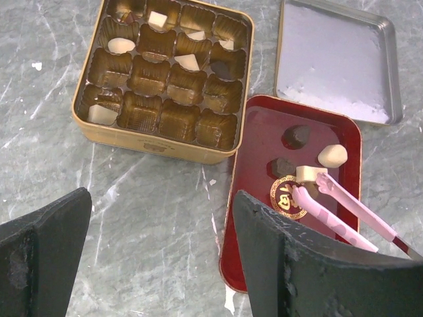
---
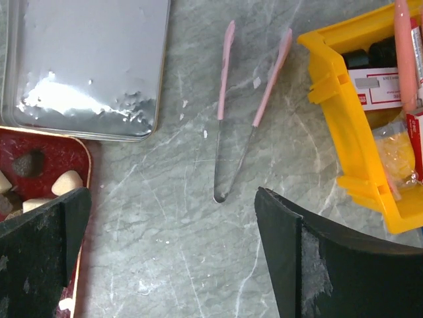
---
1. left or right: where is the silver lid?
Left
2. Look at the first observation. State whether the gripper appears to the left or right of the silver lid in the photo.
Left
